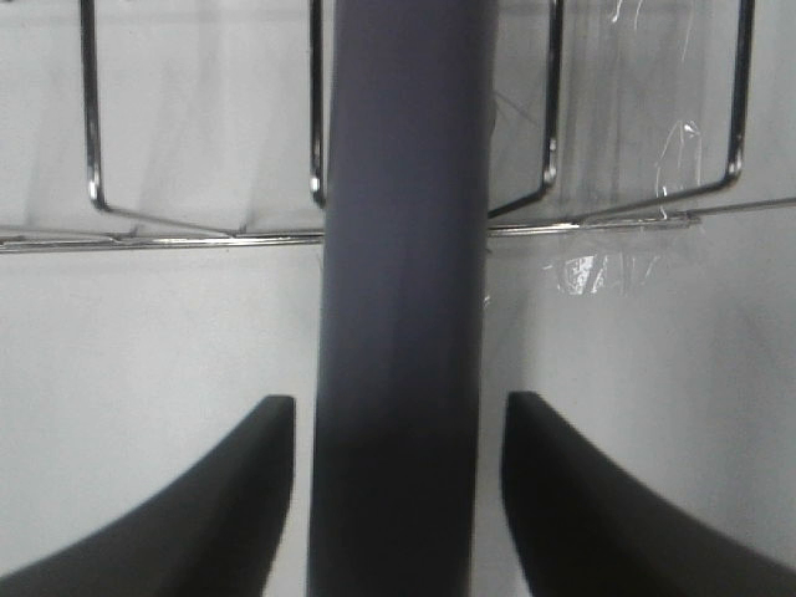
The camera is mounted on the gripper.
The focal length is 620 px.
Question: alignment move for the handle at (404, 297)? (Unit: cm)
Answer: Lining the jaws up with the handle at (404, 297) requires a translation of 0.1 cm to the right and 3.3 cm up.

